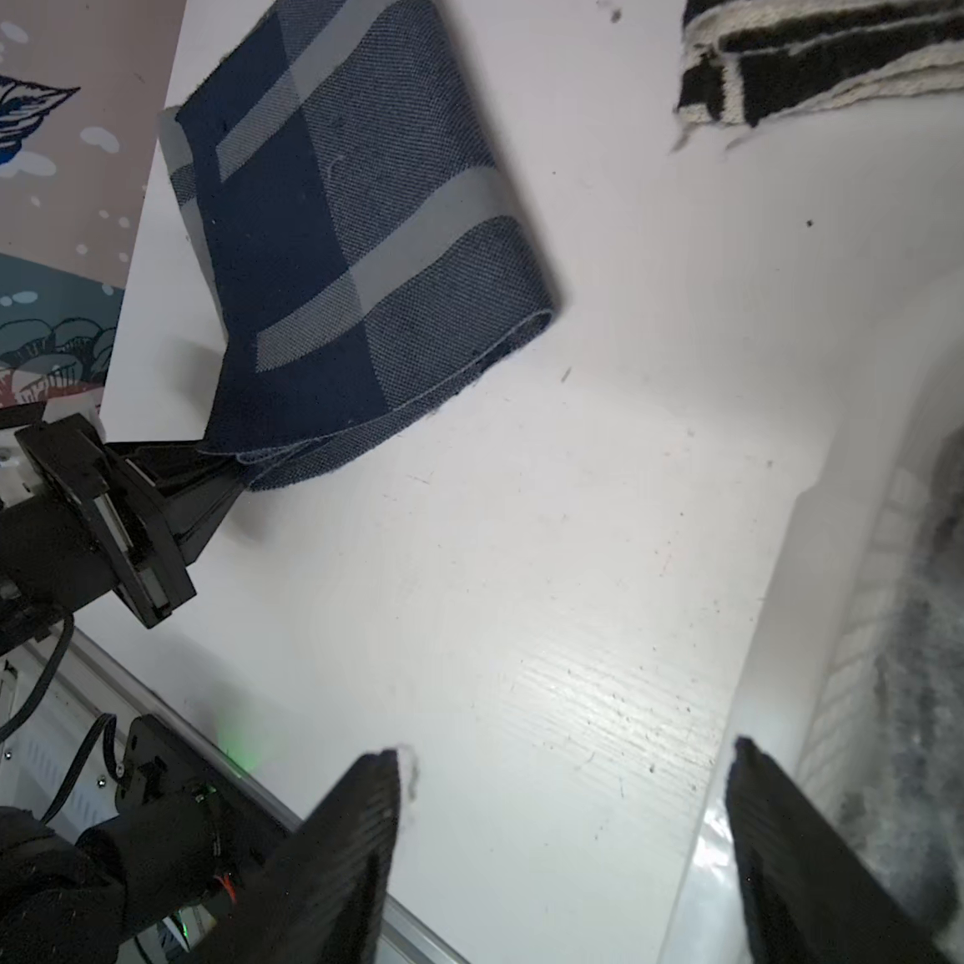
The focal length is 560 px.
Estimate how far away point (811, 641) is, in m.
0.133
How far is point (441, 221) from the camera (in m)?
0.300
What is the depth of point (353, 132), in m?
0.335
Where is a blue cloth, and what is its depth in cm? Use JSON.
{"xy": [375, 280], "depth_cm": 31.9}
